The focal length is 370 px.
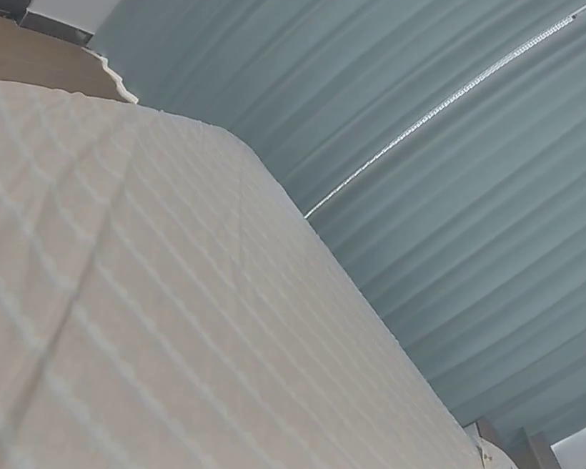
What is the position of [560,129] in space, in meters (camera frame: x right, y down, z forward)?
(1.093, -0.501, 1.348)

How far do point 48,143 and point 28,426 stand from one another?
436mm

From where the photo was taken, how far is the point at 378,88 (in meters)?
1.576

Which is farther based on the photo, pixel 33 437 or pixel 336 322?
pixel 336 322

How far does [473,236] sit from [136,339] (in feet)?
4.769

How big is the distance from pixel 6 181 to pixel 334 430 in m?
0.638

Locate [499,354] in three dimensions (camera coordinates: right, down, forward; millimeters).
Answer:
(961, 523, 1494)

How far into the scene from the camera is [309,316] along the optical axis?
0.848 metres

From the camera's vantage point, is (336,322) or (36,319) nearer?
(36,319)

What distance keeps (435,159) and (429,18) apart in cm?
62.2

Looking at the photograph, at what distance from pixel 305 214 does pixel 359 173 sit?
301 millimetres

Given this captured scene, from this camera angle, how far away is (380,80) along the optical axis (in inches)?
61.83

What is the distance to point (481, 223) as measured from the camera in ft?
4.871

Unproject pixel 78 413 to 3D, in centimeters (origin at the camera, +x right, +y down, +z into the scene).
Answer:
(-20.8, 15.6, 29.7)

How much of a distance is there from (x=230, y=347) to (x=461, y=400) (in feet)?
4.941

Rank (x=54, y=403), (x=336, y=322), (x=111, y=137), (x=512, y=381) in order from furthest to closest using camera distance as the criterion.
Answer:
(x=512, y=381)
(x=336, y=322)
(x=111, y=137)
(x=54, y=403)

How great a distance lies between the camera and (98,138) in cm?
65.1

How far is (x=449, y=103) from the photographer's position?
1490mm

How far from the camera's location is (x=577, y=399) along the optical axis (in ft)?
4.536

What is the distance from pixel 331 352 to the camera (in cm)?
80.7

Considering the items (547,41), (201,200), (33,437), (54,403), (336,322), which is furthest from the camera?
(547,41)

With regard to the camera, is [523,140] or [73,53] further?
[73,53]

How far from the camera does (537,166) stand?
1392mm
